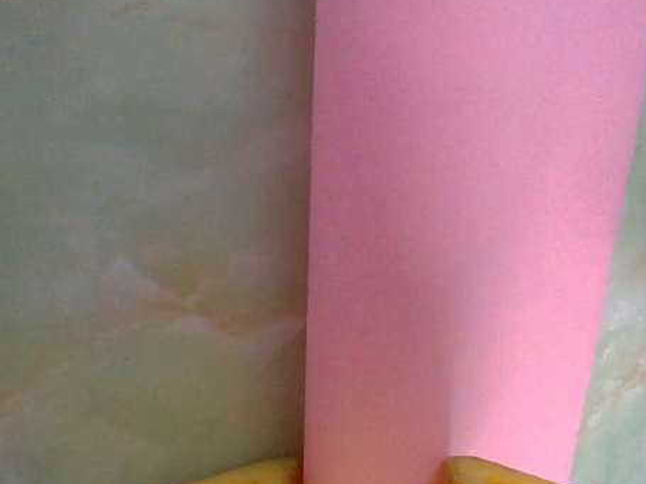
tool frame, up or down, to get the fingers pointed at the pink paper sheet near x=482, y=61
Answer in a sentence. It's up.
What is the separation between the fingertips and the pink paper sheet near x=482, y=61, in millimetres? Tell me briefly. About 67 millimetres straight-line.
